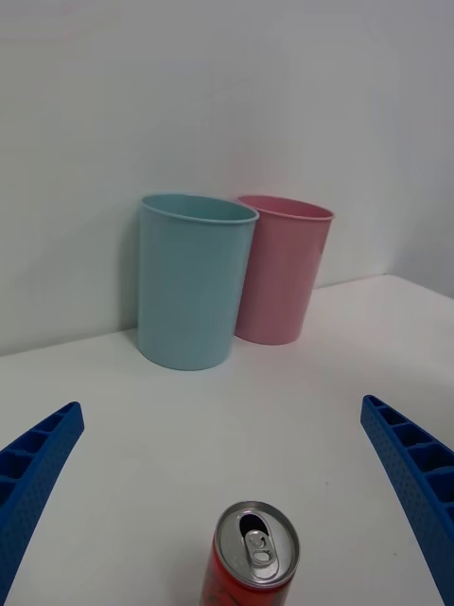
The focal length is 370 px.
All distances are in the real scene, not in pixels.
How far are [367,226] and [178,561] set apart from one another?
2.754ft

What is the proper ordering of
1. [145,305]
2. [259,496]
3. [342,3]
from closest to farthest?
[259,496]
[145,305]
[342,3]

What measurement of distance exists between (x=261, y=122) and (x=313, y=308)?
15.30 inches

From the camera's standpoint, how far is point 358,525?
1.150ft

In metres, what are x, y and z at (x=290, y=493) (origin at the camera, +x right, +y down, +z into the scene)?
(0.066, 0.190, 0.373)

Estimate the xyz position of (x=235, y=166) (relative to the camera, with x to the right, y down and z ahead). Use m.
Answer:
(0.017, -0.232, 0.621)

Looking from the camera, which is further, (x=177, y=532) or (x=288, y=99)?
(x=288, y=99)

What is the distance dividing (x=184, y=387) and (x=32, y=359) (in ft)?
0.716

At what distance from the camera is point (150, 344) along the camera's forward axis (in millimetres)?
542

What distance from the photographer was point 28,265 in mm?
494

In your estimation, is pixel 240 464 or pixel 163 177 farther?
pixel 163 177

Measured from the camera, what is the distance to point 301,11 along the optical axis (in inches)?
22.51

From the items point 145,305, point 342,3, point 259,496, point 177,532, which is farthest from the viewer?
point 342,3

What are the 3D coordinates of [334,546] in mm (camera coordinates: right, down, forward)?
(97, 215, 328)

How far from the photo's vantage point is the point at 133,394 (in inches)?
19.02

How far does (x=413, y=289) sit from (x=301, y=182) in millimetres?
512

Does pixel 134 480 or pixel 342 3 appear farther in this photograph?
pixel 342 3

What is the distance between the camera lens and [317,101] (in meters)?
0.665

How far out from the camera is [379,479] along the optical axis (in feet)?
1.321

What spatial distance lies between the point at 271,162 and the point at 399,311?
46.3 centimetres

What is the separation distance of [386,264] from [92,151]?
0.866 meters

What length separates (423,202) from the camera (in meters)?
1.035

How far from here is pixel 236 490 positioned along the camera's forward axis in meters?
0.368
